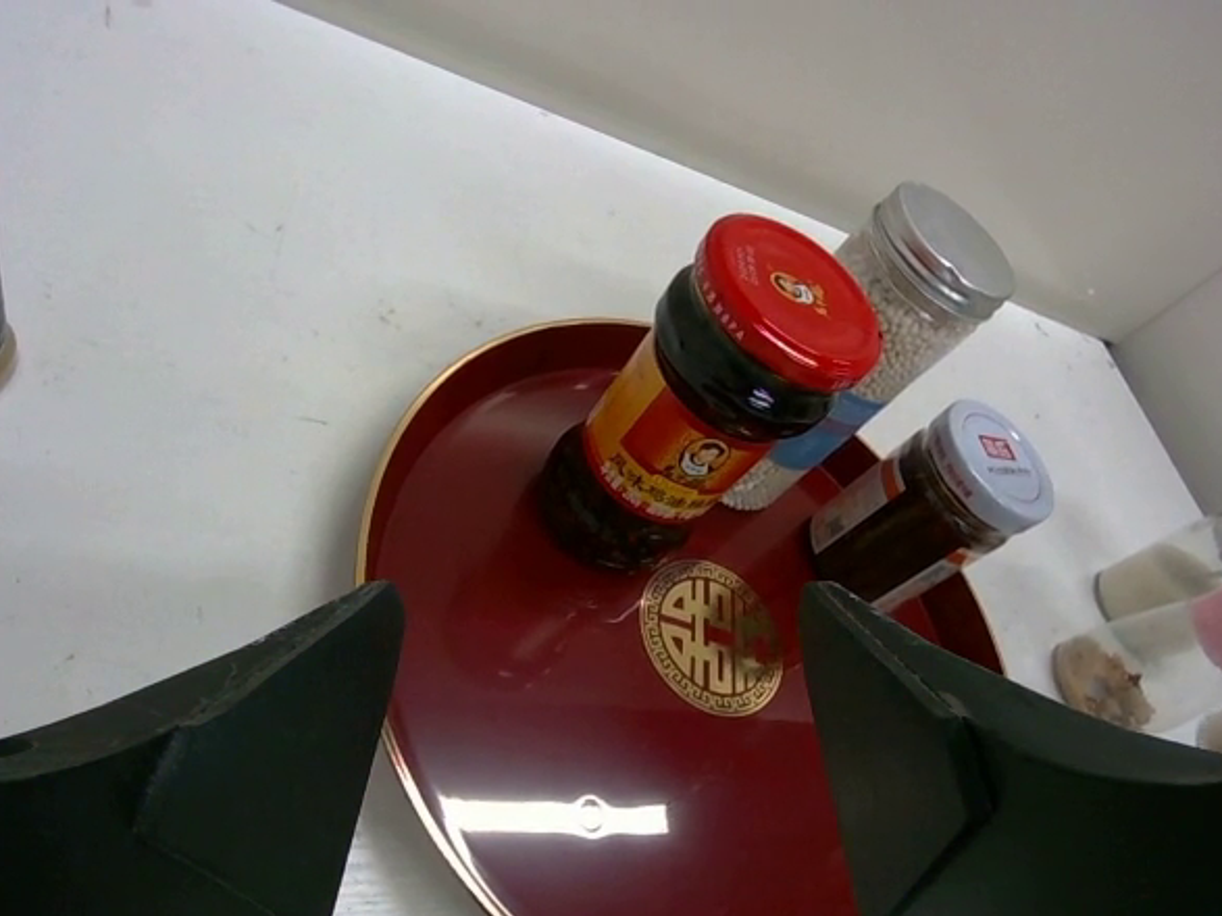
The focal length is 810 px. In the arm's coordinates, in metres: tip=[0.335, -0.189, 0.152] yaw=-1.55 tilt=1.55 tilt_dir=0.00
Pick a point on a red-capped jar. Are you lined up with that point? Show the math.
Red-capped jar: pixel (765, 327)
Spot straight below the gripper: (413, 783)
Offset right in the image ≈ 0.048 m
Offset up in the image ≈ 0.100 m
Image right, in the arm's axes = (cos(yaw), sin(yaw)) = (cos(-1.55), sin(-1.55)) = (0.021, -1.000)
Image up, in the arm's axes = (-sin(yaw), cos(yaw)) = (1.000, 0.021)
Move = offset right · image right + offset up · image up = 0.048 · (0.021, -1.000) + 0.100 · (1.000, 0.021) = (0.101, -0.046) m
Target = tip + move = (0.335, -0.189) + (0.101, -0.046) = (0.436, -0.235) m
Length of the move = √(0.101² + (-0.046)²) = 0.111 m
Lined up (within 0.02 m)? 0.111 ≥ 0.02, so no
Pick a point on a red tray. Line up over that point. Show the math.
Red tray: pixel (602, 740)
Spot straight below the gripper: (413, 783)
Offset right in the image ≈ 0.070 m
Offset up in the image ≈ 0.034 m
Image right, in the arm's axes = (cos(yaw), sin(yaw)) = (cos(-1.55), sin(-1.55)) = (0.021, -1.000)
Image up, in the arm's axes = (-sin(yaw), cos(yaw)) = (1.000, 0.021)
Move = offset right · image right + offset up · image up = 0.070 · (0.021, -1.000) + 0.034 · (1.000, 0.021) = (0.035, -0.069) m
Target = tip + move = (0.335, -0.189) + (0.035, -0.069) = (0.370, -0.258) m
Length of the move = √(0.035² + (-0.069)²) = 0.077 m
Lined up to begin with (within 0.02 m)? 0.077 ≥ 0.02, so no
